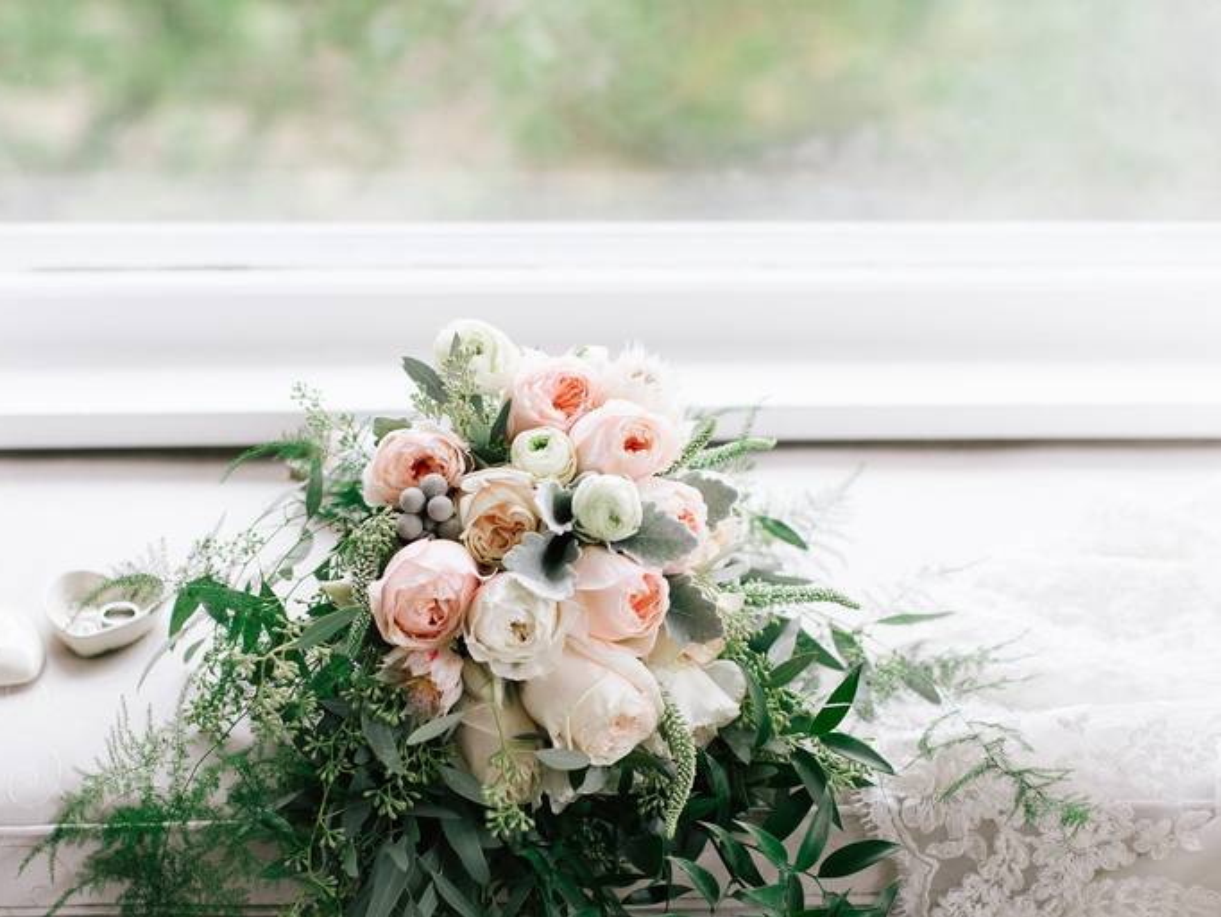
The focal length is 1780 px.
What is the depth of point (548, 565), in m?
0.858
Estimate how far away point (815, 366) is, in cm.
136.2
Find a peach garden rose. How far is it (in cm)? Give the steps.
Location: (625, 441)
Edges: (570, 436), (681, 445)
Apparent size = sqrt((681 - 570)^2 + (445 - 436)^2) = 111 px
True size: about 5.5 cm
Depth = focal length * true size / apparent size = 1780 * 5.5 / 111 = 88.2 cm
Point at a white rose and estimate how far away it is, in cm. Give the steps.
Location: (498, 738)
Edges: (468, 665), (525, 803)
Apparent size = sqrt((525 - 468)^2 + (803 - 665)^2) = 149 px
True size: about 7.4 cm
Depth = focal length * true size / apparent size = 1780 * 7.4 / 149 = 88.4 cm
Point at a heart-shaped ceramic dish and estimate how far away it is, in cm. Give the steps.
Location: (99, 611)
Edges: (45, 608), (160, 615)
Apparent size = sqrt((160 - 45)^2 + (615 - 608)^2) = 115 px
True size: about 6.8 cm
Depth = focal length * true size / apparent size = 1780 * 6.8 / 115 = 105.3 cm
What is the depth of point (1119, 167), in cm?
139.5
